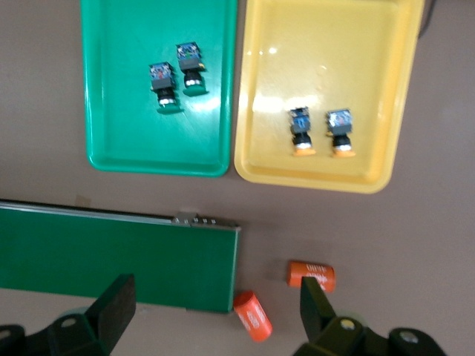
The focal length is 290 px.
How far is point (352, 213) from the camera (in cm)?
52.4
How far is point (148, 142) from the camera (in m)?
0.519
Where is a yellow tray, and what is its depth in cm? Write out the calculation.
Pixel: (323, 55)
Edges: (241, 83), (405, 97)
Size in the image = √((405 - 241)² + (97 - 83)²) = 165 px
Real size ≈ 26.5 cm
Distance = focal length · real size / size in the image = 290 · 26.5 / 165 = 46.6 cm
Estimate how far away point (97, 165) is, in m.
0.508
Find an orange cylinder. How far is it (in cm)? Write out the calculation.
Pixel: (248, 308)
Edges: (239, 295), (266, 337)
Size in the image = √((266 - 239)² + (337 - 295)²) = 50 px
Real size ≈ 9.1 cm
Distance = focal length · real size / size in the image = 290 · 9.1 / 50 = 52.8 cm
